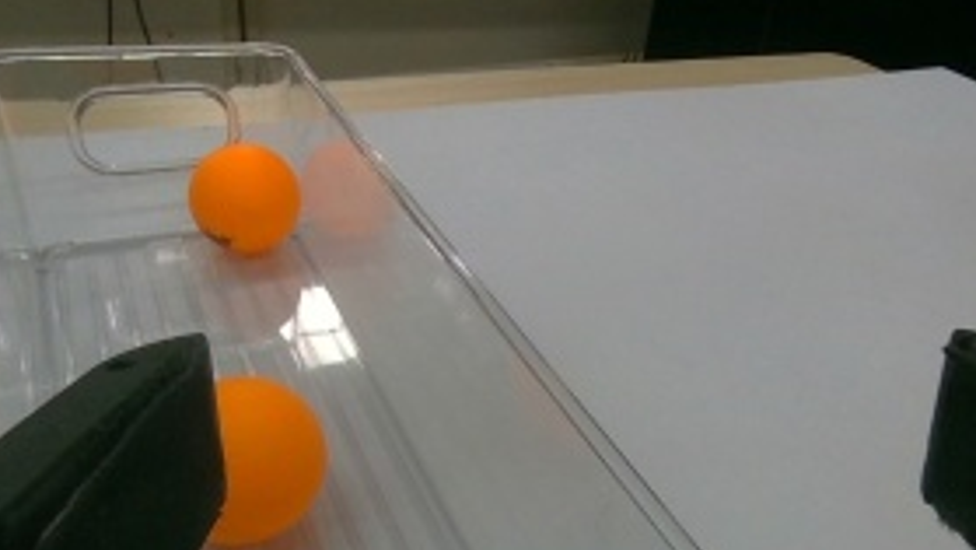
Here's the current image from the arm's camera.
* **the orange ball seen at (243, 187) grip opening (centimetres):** 4
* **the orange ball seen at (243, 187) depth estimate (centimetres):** 27
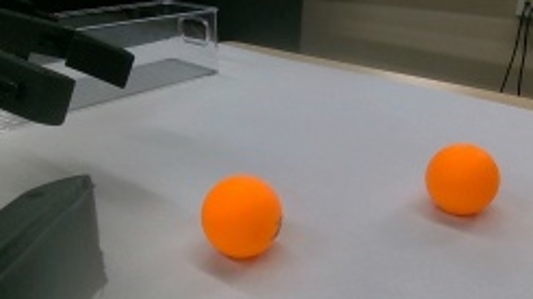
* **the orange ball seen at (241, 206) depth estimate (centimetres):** 22
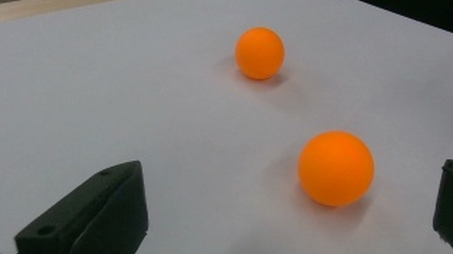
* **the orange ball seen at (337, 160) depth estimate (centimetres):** 15
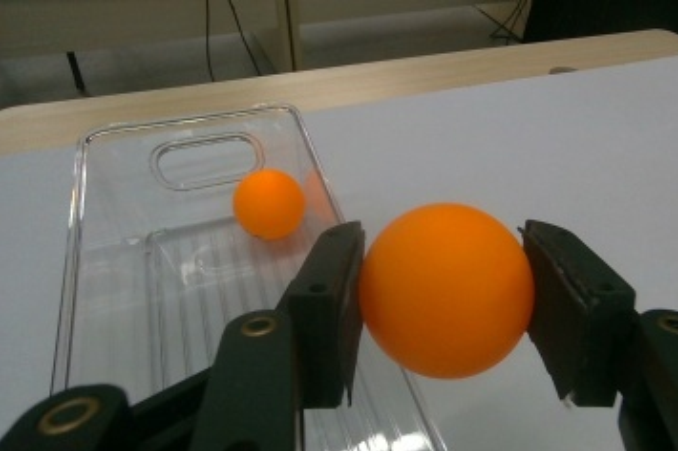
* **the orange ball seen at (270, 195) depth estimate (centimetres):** 23
